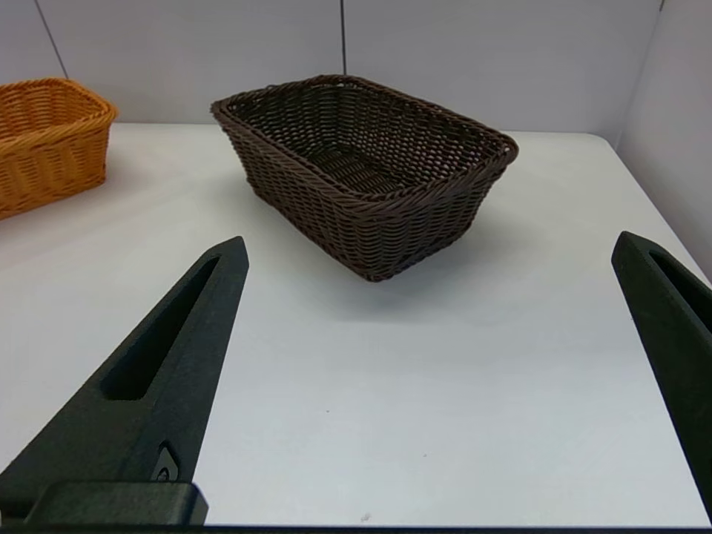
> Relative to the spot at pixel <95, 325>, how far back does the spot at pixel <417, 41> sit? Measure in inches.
7.9
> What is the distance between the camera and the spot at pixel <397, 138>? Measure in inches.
21.4
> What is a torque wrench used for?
Tightening bolts to a set torque
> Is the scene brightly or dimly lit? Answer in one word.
Brightly
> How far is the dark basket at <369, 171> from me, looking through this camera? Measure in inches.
22.5
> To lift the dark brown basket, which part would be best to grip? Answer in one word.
Rim
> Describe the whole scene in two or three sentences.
Two woven baskets sit on a white surface with pale panels behind them. The dark brown one is near the middle and looks empty, while an orange-tan one is partly cut off at the left edge. Two dark gripper fingers reach in from the lower left and the right.
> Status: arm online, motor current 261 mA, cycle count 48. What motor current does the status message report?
261 mA
